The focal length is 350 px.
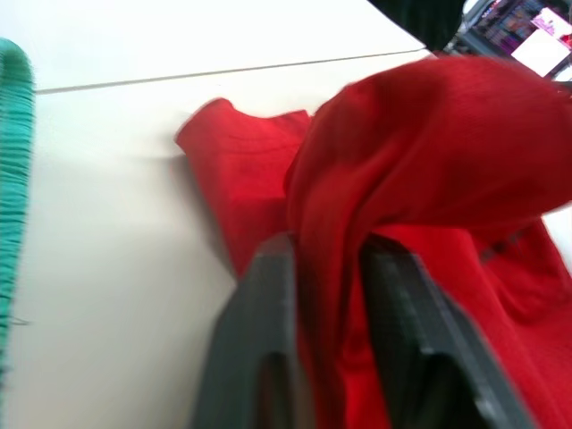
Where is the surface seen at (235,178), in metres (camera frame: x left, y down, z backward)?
(0.019, -0.014, -0.137)

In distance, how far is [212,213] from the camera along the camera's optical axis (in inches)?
5.39

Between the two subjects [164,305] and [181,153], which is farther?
[181,153]

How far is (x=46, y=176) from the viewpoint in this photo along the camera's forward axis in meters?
0.112

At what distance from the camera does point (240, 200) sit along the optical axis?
13.3 centimetres

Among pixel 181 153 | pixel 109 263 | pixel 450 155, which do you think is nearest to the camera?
pixel 450 155

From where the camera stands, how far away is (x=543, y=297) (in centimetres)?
18.5

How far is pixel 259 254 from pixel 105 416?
0.183 ft

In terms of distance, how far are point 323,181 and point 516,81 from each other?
45 mm

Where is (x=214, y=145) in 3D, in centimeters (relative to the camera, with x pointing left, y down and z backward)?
(2.8, -2.7, -14.0)

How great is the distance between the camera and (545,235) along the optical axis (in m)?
0.208

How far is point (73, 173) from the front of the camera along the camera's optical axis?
118 mm

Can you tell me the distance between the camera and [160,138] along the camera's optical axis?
0.146 m

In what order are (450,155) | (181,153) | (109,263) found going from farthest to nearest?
(181,153)
(109,263)
(450,155)

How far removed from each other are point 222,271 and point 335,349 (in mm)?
56

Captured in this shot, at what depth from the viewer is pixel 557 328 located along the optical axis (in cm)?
17.6

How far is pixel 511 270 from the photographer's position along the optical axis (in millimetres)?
193

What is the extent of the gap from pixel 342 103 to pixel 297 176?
2.5 cm

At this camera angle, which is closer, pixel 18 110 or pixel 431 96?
pixel 431 96

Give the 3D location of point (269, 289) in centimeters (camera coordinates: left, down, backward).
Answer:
(0.3, 1.4, -6.4)

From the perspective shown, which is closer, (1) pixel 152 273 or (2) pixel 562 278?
(1) pixel 152 273

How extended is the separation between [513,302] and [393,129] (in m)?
0.146

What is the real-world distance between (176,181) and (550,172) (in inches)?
4.58
